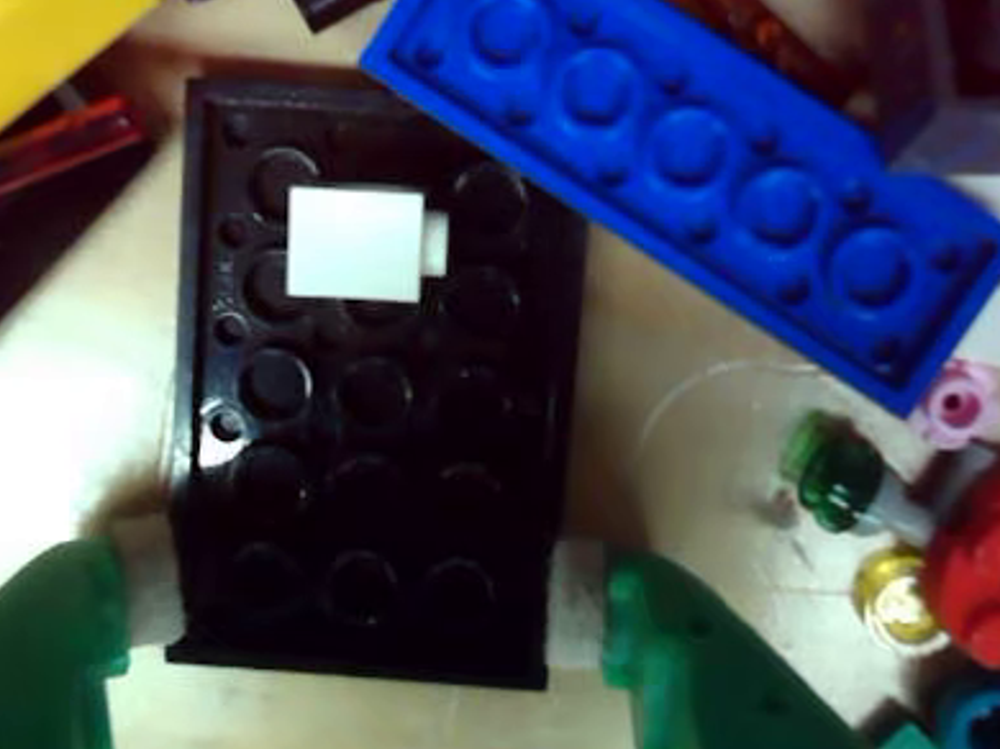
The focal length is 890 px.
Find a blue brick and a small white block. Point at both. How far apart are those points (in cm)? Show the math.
Blue brick: at (693, 147), depth ≈ 8.5 cm
Small white block: at (357, 242), depth ≈ 8.4 cm
Offset across the image ≈ 3.3 cm
Depth offset = 8.5 - 8.4 = 0.1 cm
Distance = √(offset across the image² + depth offset²) = √(3.3² + 0.1²) = 3.3 cm
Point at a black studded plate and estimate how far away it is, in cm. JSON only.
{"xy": [373, 388], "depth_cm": 9.3}
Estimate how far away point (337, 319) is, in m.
0.092
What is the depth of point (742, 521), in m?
0.101
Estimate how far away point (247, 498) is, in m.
0.094
